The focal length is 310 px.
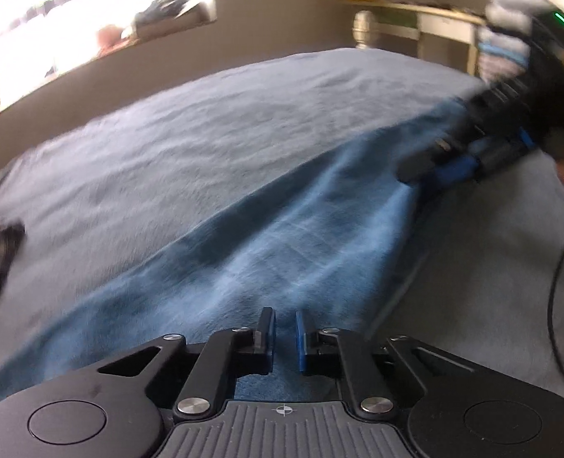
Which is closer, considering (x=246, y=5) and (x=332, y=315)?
(x=332, y=315)

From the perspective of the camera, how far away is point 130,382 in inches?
2.47

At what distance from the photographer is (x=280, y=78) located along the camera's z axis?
1.995 feet

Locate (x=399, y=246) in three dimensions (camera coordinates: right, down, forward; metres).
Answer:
(0.079, 0.011, 0.197)

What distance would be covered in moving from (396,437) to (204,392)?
0.044 m

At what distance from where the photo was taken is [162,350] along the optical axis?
0.082m

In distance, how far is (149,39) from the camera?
114.0cm

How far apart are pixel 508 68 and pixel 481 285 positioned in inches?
17.80

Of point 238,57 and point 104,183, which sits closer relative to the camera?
point 104,183

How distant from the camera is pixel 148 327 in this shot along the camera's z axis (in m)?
0.181

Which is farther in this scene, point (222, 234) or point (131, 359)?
point (222, 234)

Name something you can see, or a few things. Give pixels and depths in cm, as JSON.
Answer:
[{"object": "grey-blue bed cover", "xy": [202, 128], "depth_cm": 44.2}, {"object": "side table", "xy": [421, 17], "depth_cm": 106.8}, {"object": "blue garment", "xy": [251, 244], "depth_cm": 23.1}]

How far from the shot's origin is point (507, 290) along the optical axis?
0.597 ft

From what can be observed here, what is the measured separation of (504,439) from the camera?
0.038 m

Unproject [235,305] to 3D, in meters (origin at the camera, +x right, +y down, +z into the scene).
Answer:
(-0.029, 0.048, 0.190)

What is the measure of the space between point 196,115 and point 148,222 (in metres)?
0.287

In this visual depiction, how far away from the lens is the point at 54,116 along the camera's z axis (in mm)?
1034

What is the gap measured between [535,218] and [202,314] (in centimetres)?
31.4
